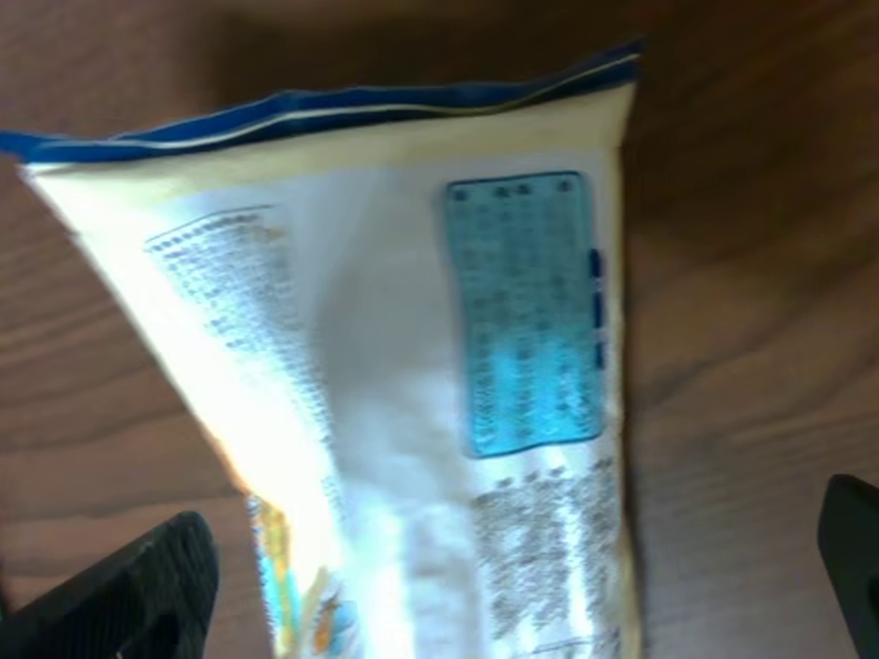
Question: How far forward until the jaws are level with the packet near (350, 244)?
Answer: 1.5 inches

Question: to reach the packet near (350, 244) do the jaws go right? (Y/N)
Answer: N

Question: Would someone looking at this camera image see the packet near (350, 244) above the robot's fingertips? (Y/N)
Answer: Y

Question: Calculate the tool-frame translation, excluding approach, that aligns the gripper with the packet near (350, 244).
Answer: 1.1 inches left, 1.5 inches up

